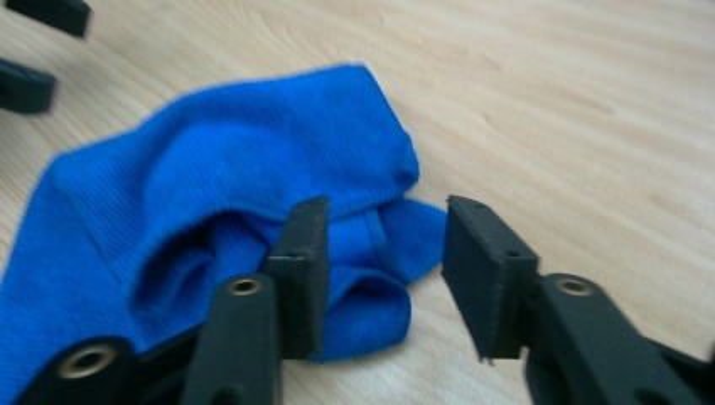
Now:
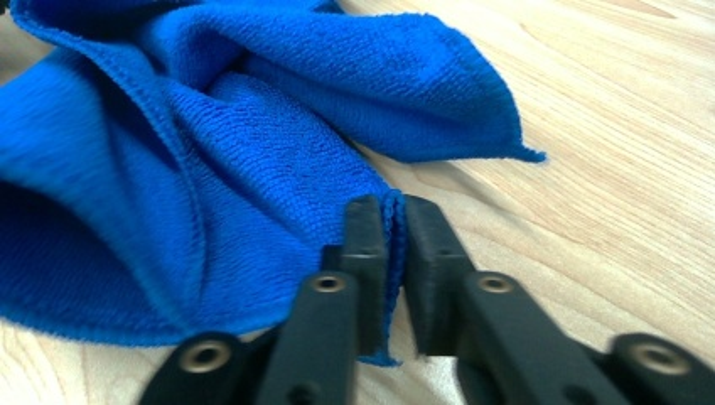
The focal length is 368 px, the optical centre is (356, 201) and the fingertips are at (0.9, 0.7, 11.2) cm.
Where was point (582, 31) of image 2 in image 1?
[538, 123]
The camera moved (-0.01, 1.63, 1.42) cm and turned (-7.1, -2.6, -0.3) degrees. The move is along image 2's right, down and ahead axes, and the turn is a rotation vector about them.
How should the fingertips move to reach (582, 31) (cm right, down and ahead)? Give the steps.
Match in image 1: (538, 123)
Lens distortion: small
Corrected for the turn = (538, 123) rotated by (7.1, 2.6, 0.3) degrees = (567, 72)
Shift in y = 72 − 31 = 41 px
Pixels from centre = 72 − 201 = -129 px
Depth = (focal length × move down − pixels from centre × move ahead) ÷ shift = (368 × 1.63 − (-129) × 1.42) ÷ 41 = (599.84 − (-183.18)) ÷ 41 = 783.02 ÷ 41 = 19.1 cm
Right of the camera ≈ 11.9 cm
Down from the camera ≈ -9.0 cm
Offset = (right, down, depth) − fingertips = (11.9, -9.0, 19.1) − (0.9, 0.7, 11.2) = (11.0, -9.7, 7.9) cm
Between the fingers? no
